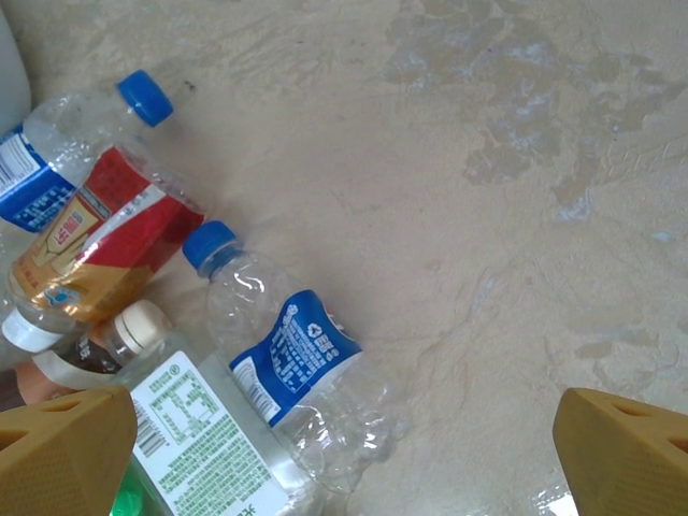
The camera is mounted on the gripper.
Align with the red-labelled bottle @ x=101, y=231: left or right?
It's left for the red-labelled bottle @ x=101, y=231.

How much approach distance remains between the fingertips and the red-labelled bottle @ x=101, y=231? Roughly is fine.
0.13m forward.

